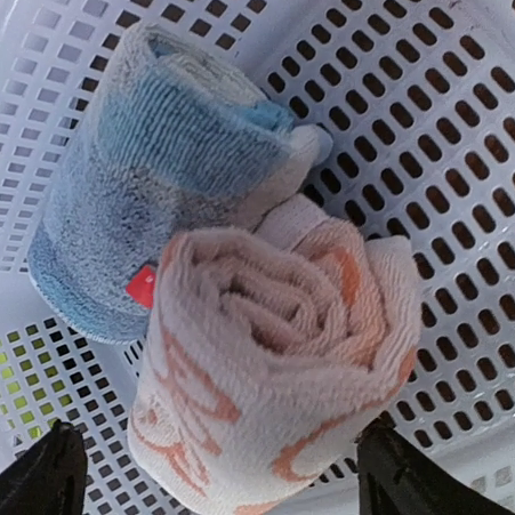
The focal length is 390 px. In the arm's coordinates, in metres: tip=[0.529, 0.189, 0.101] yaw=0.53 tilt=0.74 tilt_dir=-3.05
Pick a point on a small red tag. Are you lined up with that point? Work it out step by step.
Small red tag: at (141, 287)
Where the gripper would land if it went straight down: (219, 446)
Error right in the picture ~ -0.055 m
Error up in the picture ~ 0.031 m
Picture right, in the arm's axes = (cos(yaw), sin(yaw)) = (cos(0.53), sin(0.53)) = (0.863, 0.506)
Picture up, in the arm's axes = (-sin(yaw), cos(yaw)) = (-0.506, 0.863)
Move = error right * picture right + error up * picture up = -0.055 * (0.863, 0.506) + 0.031 * (-0.506, 0.863) = (-0.063, -0.001) m
Target = tip + move = (0.529, 0.189) + (-0.063, -0.001) = (0.466, 0.188) m
Length of the move = sqrt((-0.063)**2 + (-0.001)**2) = 0.063 m
Lined up (within 0.02 m)? 0.063 >= 0.02, so no
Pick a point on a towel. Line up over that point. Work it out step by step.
Towel: at (282, 343)
Where the gripper would land if it went straight down: (219, 446)
Error right in the picture ~ 0.011 m
Error up in the picture ~ 0.028 m
Picture right, in the arm's axes = (cos(yaw), sin(yaw)) = (cos(0.53), sin(0.53)) = (0.863, 0.506)
Picture up, in the arm's axes = (-sin(yaw), cos(yaw)) = (-0.506, 0.863)
Move = error right * picture right + error up * picture up = 0.011 * (0.863, 0.506) + 0.028 * (-0.506, 0.863) = (-0.005, 0.030) m
Target = tip + move = (0.529, 0.189) + (-0.005, 0.030) = (0.524, 0.219) m
Length of the move = sqrt((-0.005)**2 + 0.030**2) = 0.030 m
Lined up already (within 0.02 m)? 0.030 >= 0.02, so no
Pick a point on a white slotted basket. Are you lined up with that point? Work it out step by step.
White slotted basket: at (434, 70)
Where the gripper would land if it went straight down: (219, 446)
Error right in the picture ~ 0.038 m
Error up in the picture ~ 0.110 m
Picture right, in the arm's axes = (cos(yaw), sin(yaw)) = (cos(0.53), sin(0.53)) = (0.863, 0.506)
Picture up, in the arm's axes = (-sin(yaw), cos(yaw)) = (-0.506, 0.863)
Move = error right * picture right + error up * picture up = 0.038 * (0.863, 0.506) + 0.110 * (-0.506, 0.863) = (-0.023, 0.114) m
Target = tip + move = (0.529, 0.189) + (-0.023, 0.114) = (0.506, 0.303) m
Length of the move = sqrt((-0.023)**2 + 0.114**2) = 0.116 m
Lined up (within 0.02 m)? 0.116 >= 0.02, so no
